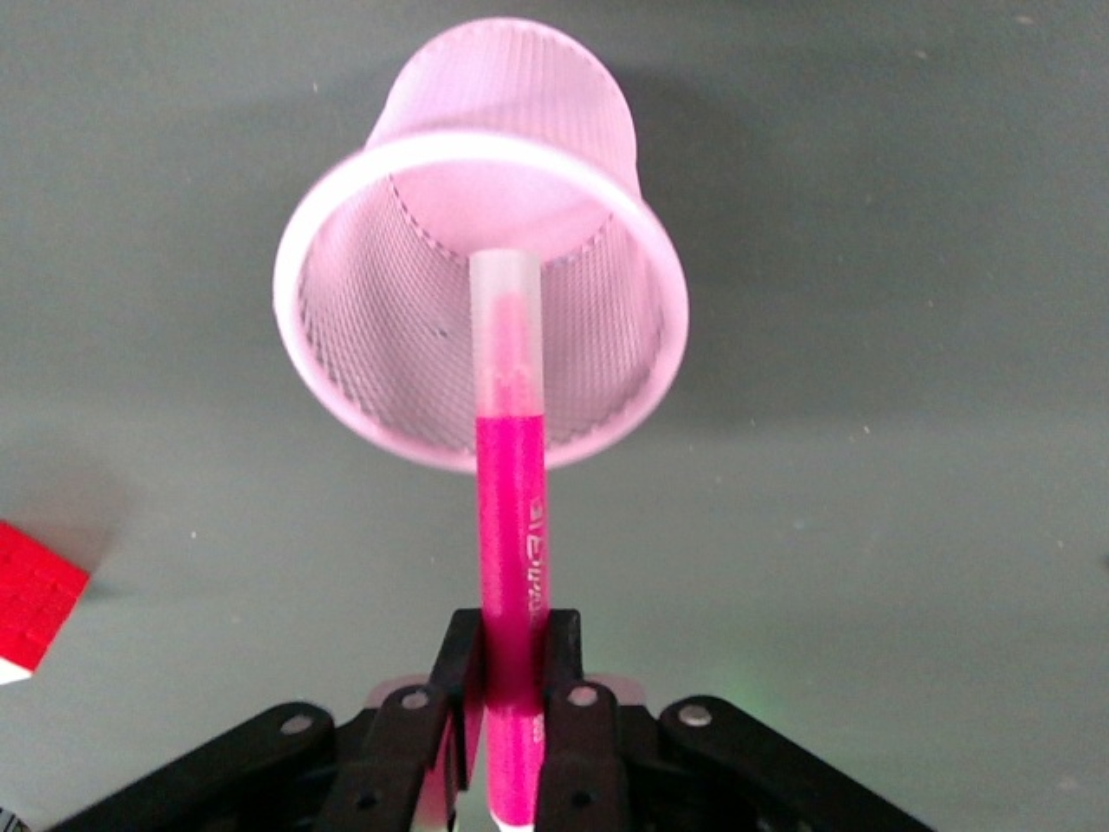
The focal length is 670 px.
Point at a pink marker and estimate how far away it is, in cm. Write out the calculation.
Location: (512, 519)
Edges: (478, 541), (547, 539)
Span in the image = √((547 − 478)² + (541 − 539)²) = 69 px
True span ≈ 1.5 cm
Depth = focal length × true span / span in the image = 670 × 1.5 / 69 = 14.6 cm
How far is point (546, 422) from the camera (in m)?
0.186
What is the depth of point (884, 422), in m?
0.301
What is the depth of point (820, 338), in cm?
26.9
